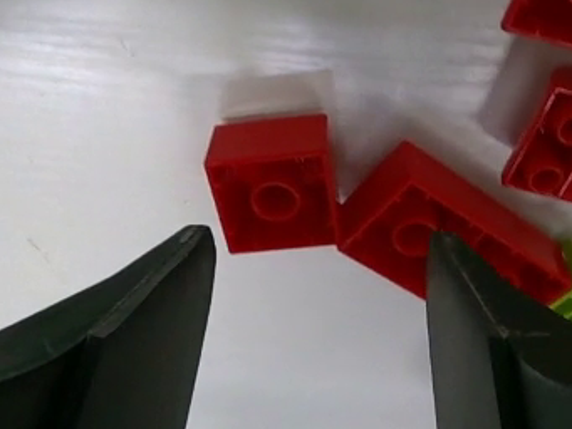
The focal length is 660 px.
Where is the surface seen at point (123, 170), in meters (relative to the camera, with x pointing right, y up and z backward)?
(-0.048, 0.013, -0.199)

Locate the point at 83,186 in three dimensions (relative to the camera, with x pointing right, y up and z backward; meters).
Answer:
(-0.061, 0.009, -0.204)

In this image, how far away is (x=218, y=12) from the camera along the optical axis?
166 mm

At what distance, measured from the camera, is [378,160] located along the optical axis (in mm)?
191

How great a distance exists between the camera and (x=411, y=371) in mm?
250

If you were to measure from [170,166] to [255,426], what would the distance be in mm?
130

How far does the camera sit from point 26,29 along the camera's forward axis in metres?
0.173

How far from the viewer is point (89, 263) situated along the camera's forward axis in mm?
225

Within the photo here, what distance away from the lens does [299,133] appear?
17.3cm

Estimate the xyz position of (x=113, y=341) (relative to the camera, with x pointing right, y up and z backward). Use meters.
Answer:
(-0.023, -0.017, -0.092)

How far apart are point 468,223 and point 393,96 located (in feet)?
0.134

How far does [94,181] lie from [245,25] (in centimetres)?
7.0

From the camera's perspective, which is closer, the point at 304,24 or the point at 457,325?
the point at 457,325

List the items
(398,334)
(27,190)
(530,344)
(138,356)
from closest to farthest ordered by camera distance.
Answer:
1. (530,344)
2. (138,356)
3. (27,190)
4. (398,334)

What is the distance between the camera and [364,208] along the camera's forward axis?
0.595ft

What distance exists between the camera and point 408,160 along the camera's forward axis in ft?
0.586

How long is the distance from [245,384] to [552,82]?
164mm

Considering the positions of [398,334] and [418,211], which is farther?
[398,334]

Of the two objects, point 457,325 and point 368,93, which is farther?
point 368,93

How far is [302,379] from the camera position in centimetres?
25.7

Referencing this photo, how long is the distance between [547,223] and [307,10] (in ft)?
0.331

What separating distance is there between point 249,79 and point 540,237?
100 millimetres

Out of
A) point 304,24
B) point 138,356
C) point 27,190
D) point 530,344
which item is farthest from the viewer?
point 27,190
